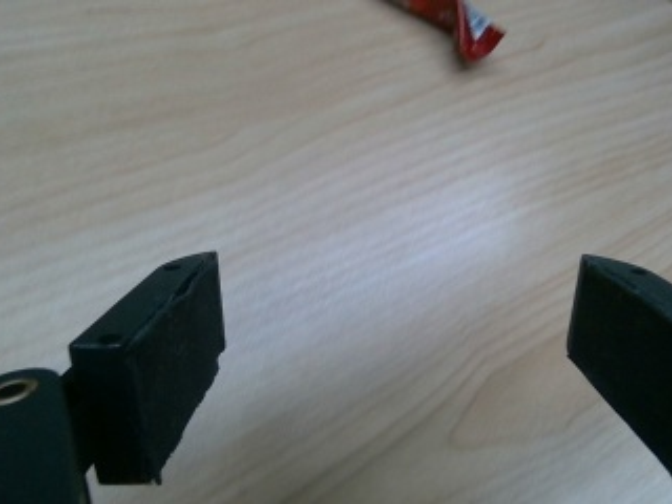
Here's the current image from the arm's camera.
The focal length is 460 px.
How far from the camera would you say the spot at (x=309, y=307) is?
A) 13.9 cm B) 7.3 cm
A) 13.9 cm

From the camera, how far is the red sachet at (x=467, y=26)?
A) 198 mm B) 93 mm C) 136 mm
A) 198 mm

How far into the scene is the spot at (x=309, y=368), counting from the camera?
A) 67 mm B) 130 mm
B) 130 mm

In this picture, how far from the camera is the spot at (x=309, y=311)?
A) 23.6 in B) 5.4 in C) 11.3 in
B) 5.4 in

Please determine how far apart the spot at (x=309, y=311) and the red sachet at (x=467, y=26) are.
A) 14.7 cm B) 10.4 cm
A) 14.7 cm

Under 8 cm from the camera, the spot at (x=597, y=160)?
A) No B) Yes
A) No

